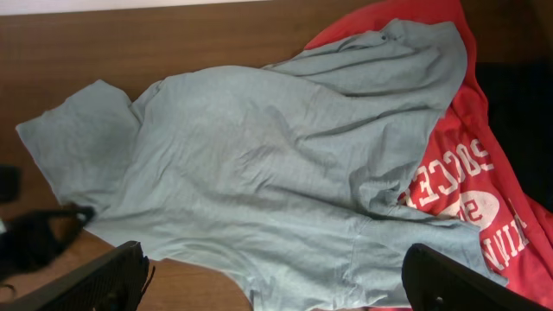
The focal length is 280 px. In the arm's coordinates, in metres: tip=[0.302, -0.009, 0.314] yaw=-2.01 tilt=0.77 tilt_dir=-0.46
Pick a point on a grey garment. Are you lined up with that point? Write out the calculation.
Grey garment: pixel (246, 172)
Going straight down, the gripper lands at: (270, 256)
Offset right in the image ≈ -0.039 m
Offset up in the image ≈ 0.123 m
Image right, in the arm's axes = (cos(yaw), sin(yaw)) = (cos(-2.01), sin(-2.01)) = (-0.425, -0.905)
Image up, in the arm's axes = (-sin(yaw), cos(yaw)) = (0.905, -0.425)
Move = offset right · image right + offset up · image up = -0.039 · (-0.425, -0.905) + 0.123 · (0.905, -0.425) = (0.128, -0.017) m
Target = tip + move = (0.302, -0.009) + (0.128, -0.017) = (0.430, -0.026) m
Distance to move = √(0.128² + (-0.017)²) = 0.129 m
Lined up (within 0.02 m)? 0.129 ≥ 0.02, so no
